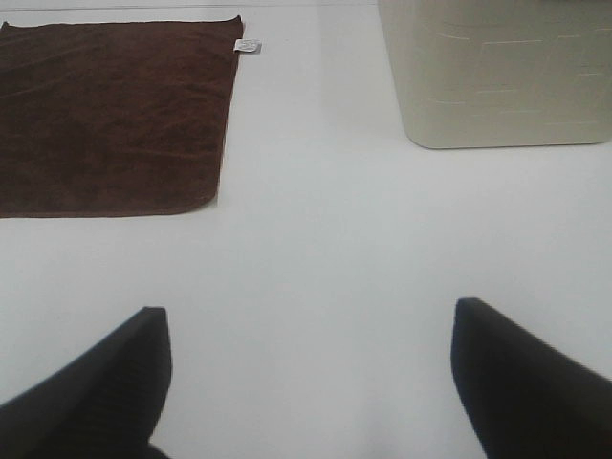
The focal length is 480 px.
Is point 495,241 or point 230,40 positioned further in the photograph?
point 230,40

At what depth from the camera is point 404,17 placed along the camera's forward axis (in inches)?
17.68

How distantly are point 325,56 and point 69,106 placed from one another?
0.296m

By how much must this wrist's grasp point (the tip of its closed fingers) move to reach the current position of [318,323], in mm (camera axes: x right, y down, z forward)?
(10, 55, 252)

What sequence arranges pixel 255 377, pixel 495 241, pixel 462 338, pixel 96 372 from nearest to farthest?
pixel 96 372
pixel 462 338
pixel 255 377
pixel 495 241

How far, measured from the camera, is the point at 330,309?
0.379 metres

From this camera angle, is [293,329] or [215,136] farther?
[215,136]

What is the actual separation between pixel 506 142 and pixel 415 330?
22.9 centimetres

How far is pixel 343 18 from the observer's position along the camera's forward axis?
633 millimetres

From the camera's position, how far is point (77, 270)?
40.4 centimetres

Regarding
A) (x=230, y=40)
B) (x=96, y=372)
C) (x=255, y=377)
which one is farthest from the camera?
(x=230, y=40)

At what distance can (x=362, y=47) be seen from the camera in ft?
1.952

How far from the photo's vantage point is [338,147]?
49.0cm

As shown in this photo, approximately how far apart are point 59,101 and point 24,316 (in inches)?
10.06

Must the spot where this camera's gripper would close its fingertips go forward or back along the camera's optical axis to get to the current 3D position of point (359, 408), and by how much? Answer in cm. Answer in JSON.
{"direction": "forward", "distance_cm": 21.3}

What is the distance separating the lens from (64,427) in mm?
71

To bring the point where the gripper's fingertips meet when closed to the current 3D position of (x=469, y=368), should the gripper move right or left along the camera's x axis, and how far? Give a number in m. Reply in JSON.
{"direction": "right", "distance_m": 0.037}

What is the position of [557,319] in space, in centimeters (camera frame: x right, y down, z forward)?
(19.4, 8.3, 37.3)

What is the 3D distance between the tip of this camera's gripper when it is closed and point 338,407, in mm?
238

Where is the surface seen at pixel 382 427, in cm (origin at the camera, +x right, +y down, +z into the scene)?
(5.1, 14.5, 32.6)

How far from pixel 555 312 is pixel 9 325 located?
424mm

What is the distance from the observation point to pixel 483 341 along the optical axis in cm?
10.2

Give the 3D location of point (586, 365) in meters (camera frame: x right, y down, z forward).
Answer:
(0.204, 0.111, 0.351)

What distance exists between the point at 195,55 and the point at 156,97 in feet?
0.275

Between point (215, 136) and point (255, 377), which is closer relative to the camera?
point (255, 377)

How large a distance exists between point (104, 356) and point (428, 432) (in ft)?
0.944

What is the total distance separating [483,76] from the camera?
0.415 m
